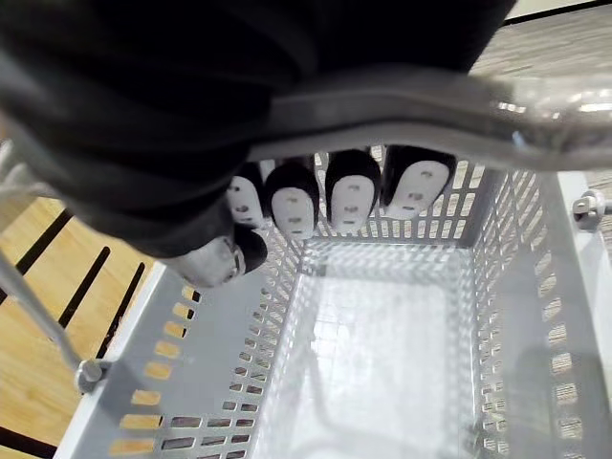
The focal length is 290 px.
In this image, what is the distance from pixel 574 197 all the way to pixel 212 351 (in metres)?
0.248

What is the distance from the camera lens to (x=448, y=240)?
342 mm

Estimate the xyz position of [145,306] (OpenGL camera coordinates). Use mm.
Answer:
(-90, -39, -171)

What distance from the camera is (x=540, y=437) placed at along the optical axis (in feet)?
0.464

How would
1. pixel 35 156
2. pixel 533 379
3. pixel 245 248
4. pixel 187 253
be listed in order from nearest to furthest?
pixel 35 156 < pixel 187 253 < pixel 245 248 < pixel 533 379

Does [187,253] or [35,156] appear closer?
[35,156]

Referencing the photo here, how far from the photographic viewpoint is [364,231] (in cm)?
37.7

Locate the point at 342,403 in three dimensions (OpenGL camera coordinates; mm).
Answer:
(47, -170, -302)

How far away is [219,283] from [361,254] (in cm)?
29.5

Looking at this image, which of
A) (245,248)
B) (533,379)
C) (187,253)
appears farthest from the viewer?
(533,379)

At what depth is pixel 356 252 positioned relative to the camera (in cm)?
37.9

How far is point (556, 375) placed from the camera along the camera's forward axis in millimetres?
134

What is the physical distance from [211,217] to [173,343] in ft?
0.493

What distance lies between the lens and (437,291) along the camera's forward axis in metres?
0.329

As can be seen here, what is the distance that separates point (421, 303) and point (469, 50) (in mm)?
315

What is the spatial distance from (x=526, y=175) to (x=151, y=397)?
27.1cm

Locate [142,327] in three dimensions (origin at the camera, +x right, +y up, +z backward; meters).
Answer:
(-0.091, -0.051, -0.169)

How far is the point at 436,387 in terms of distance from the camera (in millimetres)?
288

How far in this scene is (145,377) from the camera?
0.554 feet

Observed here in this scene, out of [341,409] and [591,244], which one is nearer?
[591,244]

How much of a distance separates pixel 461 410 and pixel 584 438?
0.190m

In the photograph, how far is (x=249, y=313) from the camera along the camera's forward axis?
282 millimetres

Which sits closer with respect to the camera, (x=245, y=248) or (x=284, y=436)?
(x=245, y=248)
